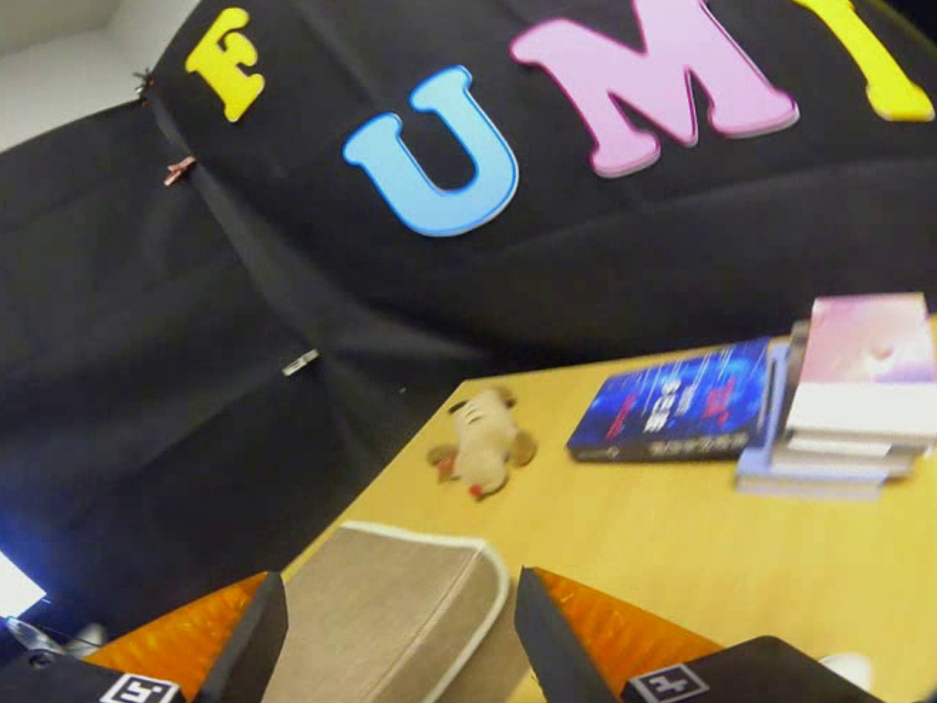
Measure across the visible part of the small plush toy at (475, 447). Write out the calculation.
True size ≈ 13.9 cm
Edges: (438, 467), (516, 426)
Apparent size = √((516 − 438)² + (467 − 426)²) = 88 px
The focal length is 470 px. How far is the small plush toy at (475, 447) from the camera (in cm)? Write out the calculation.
Distance = focal length × true size / apparent size = 470 × 13.9 / 88 = 74.2 cm
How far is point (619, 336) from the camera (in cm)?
79.3
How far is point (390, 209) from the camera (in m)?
0.907
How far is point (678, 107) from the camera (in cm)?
46.3
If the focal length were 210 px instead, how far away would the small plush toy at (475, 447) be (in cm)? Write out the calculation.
Distance = focal length × true size / apparent size = 210 × 13.9 / 88 = 33.2 cm
